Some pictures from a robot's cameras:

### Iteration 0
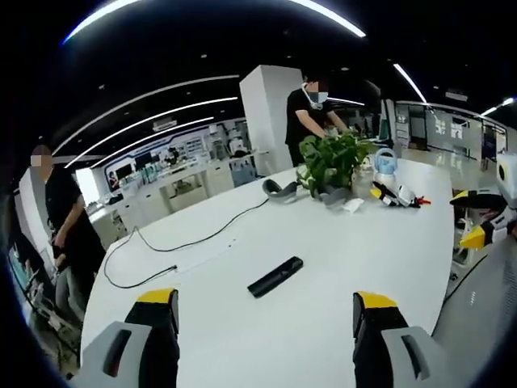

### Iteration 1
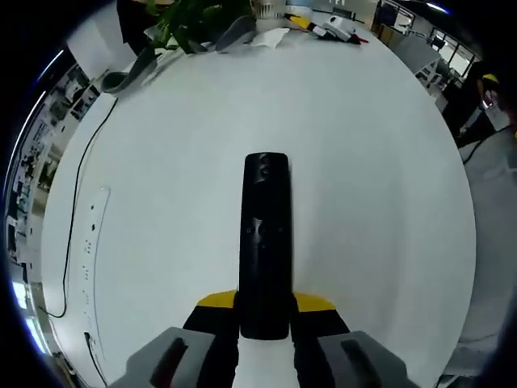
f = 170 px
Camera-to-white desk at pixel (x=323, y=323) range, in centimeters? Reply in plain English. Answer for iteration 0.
Looks like 24.7cm.
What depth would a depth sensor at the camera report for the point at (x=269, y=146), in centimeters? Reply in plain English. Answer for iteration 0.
240.4cm, roughly.
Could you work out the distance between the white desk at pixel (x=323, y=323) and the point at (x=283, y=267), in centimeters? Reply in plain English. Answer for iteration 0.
It comes to 17.7cm.
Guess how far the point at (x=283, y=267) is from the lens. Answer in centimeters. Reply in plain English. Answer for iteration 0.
The depth is 39.7cm.
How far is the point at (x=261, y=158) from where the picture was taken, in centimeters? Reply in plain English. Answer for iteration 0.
That's 259.5cm.
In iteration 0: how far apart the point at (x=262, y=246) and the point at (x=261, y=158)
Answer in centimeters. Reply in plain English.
~226.1cm
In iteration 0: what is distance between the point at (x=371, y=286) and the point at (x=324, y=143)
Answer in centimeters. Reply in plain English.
roughly 55.8cm
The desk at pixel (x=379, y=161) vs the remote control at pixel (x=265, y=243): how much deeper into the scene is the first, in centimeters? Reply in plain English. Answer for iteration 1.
4.0cm, approximately.
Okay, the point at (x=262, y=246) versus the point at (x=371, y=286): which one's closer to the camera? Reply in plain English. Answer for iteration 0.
The point at (x=371, y=286) is nearer the lens.
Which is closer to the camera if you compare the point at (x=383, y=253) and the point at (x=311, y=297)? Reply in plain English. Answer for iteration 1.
the point at (x=311, y=297)
